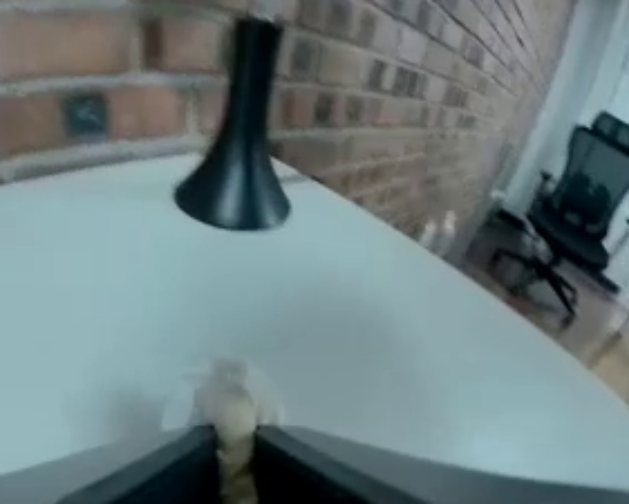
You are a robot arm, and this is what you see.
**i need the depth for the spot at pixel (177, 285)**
roughly 0.170 metres

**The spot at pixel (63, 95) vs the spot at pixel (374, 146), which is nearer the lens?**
the spot at pixel (63, 95)

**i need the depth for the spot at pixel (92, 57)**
roughly 0.203 metres

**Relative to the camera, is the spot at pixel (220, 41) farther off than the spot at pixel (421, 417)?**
yes

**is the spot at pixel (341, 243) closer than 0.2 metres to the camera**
no

